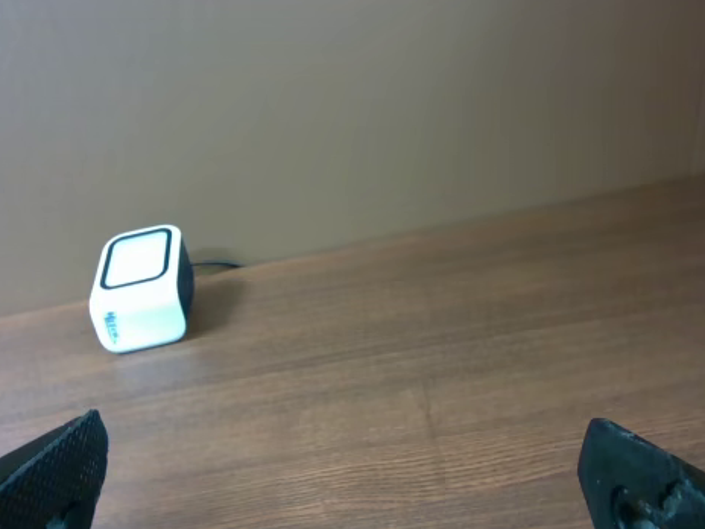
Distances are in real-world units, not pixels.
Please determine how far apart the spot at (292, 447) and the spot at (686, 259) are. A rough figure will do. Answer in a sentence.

The vector from the spot at (292, 447) to the spot at (686, 259) has a length of 41 cm.

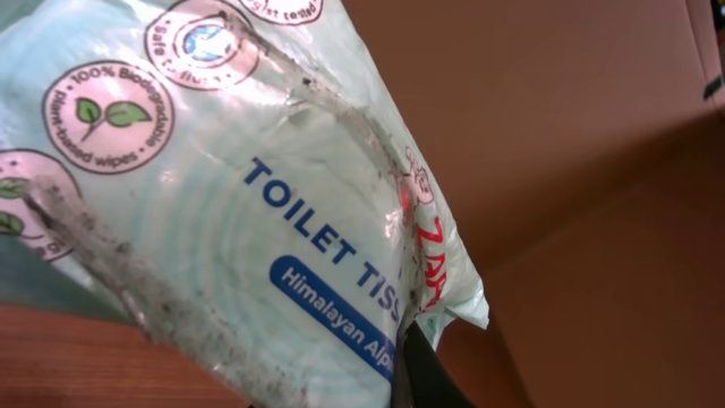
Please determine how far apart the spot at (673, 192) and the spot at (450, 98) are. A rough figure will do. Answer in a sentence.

The vector from the spot at (673, 192) to the spot at (450, 98) has a length of 65 cm.

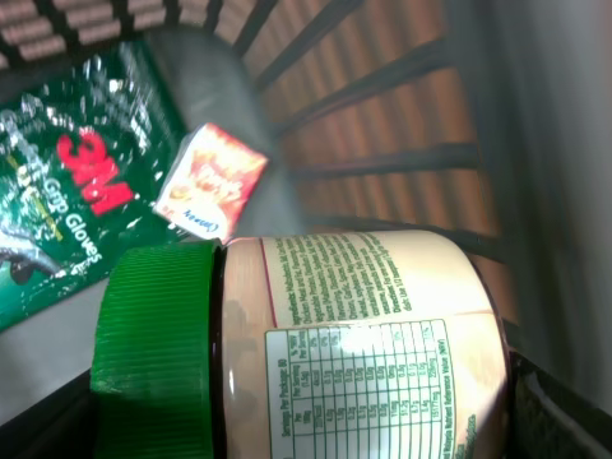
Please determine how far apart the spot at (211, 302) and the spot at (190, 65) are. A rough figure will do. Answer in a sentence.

The vector from the spot at (211, 302) to the spot at (190, 65) has a length of 26 cm.

